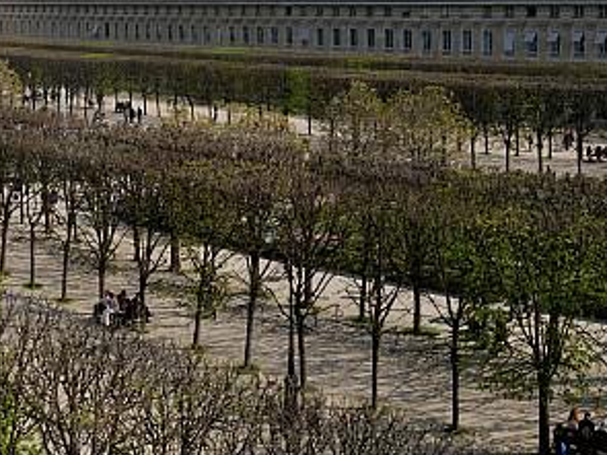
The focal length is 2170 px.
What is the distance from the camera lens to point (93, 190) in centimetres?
4340

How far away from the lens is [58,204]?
55.2 m

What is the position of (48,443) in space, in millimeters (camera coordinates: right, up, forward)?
(-2251, -1999, 20746)

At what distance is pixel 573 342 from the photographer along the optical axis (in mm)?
29262

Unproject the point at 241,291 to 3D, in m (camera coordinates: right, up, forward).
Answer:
(-0.98, -1.17, 40.21)

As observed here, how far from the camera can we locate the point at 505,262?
107 feet

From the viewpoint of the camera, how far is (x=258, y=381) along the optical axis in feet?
91.5

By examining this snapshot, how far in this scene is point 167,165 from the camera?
46165 mm

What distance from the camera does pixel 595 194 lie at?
43.1 m

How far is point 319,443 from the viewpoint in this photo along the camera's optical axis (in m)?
19.6

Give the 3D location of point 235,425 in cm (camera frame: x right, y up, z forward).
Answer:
(-59, -193, 2160)

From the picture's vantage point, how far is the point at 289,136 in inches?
2387
